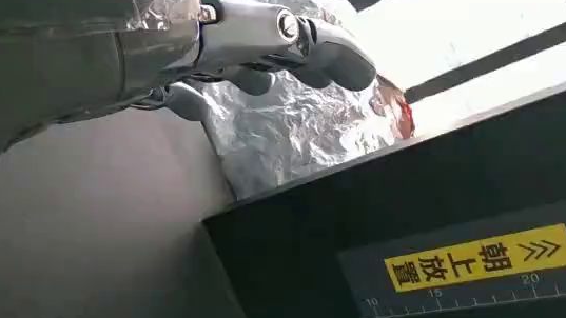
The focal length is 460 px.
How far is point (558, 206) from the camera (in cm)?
19.9
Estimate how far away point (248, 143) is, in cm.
35.5
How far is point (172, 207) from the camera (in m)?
0.293
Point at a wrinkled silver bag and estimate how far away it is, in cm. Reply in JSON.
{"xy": [287, 133], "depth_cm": 36.5}
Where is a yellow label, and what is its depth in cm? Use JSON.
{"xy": [529, 251], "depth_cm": 20.9}
